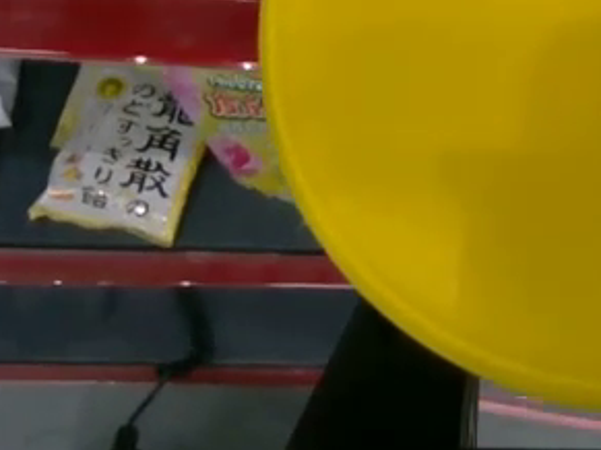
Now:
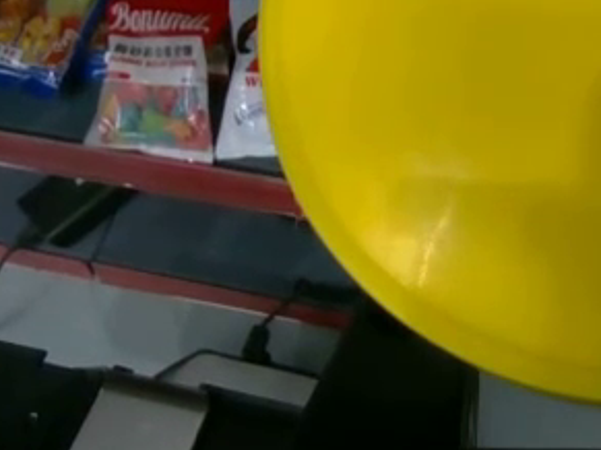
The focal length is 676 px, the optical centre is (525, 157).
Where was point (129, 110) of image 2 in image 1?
out of view
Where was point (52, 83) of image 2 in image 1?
out of view
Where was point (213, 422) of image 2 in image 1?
out of view
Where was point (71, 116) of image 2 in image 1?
out of view
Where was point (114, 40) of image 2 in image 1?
out of view
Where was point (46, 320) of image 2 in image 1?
out of view
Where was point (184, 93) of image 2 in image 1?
out of view
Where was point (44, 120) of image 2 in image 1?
out of view
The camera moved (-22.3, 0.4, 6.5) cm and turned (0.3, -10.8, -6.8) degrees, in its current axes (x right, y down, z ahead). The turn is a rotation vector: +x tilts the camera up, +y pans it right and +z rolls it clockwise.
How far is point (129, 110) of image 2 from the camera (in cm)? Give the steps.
In image 1: out of view, so can't triangulate
Estimated depth ~ 65.6 cm
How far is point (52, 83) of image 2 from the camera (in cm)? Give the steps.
In image 1: out of view, so can't triangulate
Estimated depth ~ 65.9 cm
